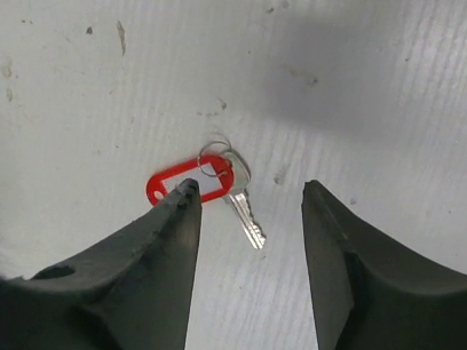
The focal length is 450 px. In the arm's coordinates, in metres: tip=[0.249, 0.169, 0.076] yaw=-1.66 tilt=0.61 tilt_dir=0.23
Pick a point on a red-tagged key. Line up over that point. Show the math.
Red-tagged key: pixel (212, 170)
Spot straight below the gripper: (280, 137)
Offset right in the picture ≈ -0.032 m
Offset up in the picture ≈ -0.019 m
Picture right, in the arm's axes = (cos(yaw), sin(yaw)) = (cos(-1.66), sin(-1.66)) = (-0.089, -0.996)
Picture up, in the arm's axes = (-sin(yaw), cos(yaw)) = (0.996, -0.089)
Move = offset right × picture right + offset up × picture up = -0.032 × (-0.089, -0.996) + (-0.019) × (0.996, -0.089) = (-0.016, 0.034) m
New position = tip + move = (0.249, 0.169) + (-0.016, 0.034) = (0.233, 0.203) m
Distance to move = √((-0.016)² + 0.034²) = 0.038 m
Lined up before moving (within 0.02 m)? 0.038 ≥ 0.02, so no
